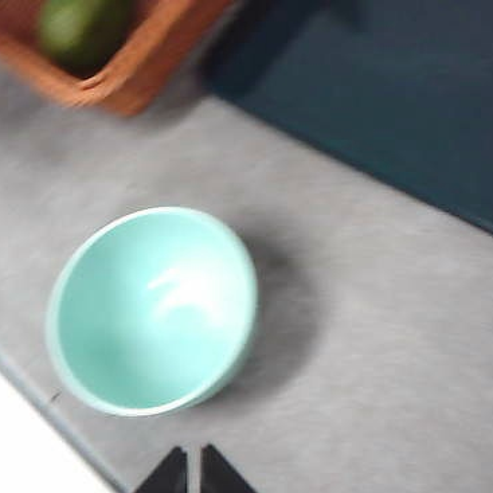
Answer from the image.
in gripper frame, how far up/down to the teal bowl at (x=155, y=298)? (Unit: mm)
Move 55mm down.
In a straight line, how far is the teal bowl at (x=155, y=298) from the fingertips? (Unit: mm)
Looks like 268mm.
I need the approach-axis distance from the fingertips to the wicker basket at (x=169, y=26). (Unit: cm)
Approximately 31.9cm.
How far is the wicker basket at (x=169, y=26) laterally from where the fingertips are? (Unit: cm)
From here, 1.3cm left.
